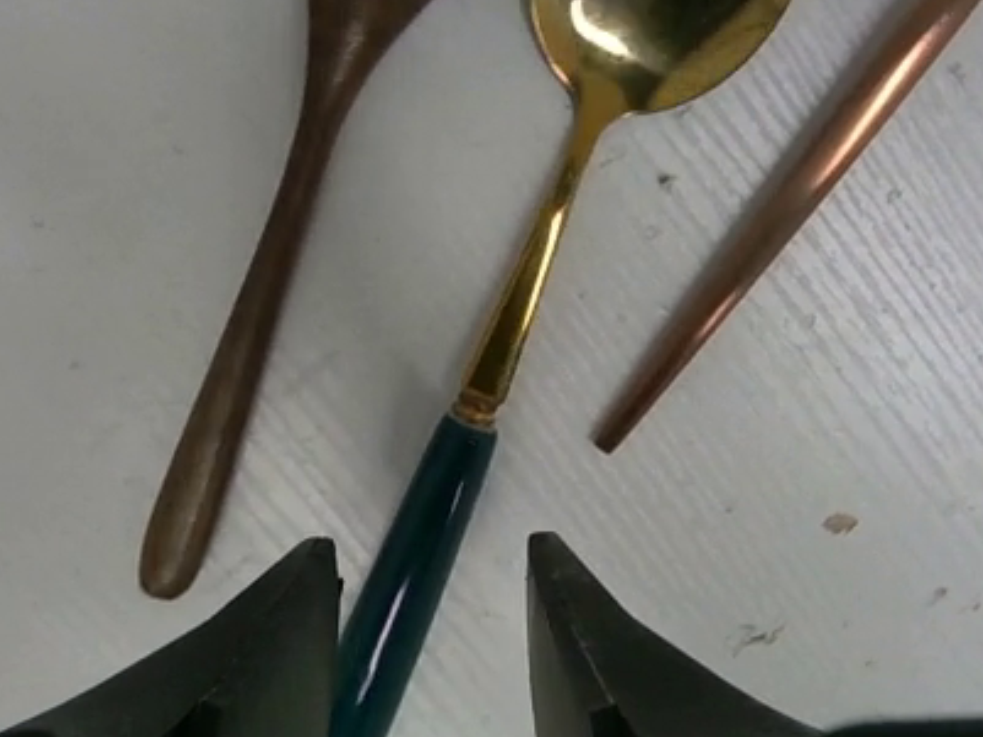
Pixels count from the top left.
<question>Suppose a tracker confused the two and placed the copper handle @ (x=854, y=96) at the brown spoon @ (x=290, y=179)'s location. In the image, is its error toward the right or left?</question>
<answer>left</answer>
<question>Tracing a straight line with your finger from the copper handle @ (x=854, y=96) toward the brown spoon @ (x=290, y=179), do you move right or left?</question>
<answer>left</answer>
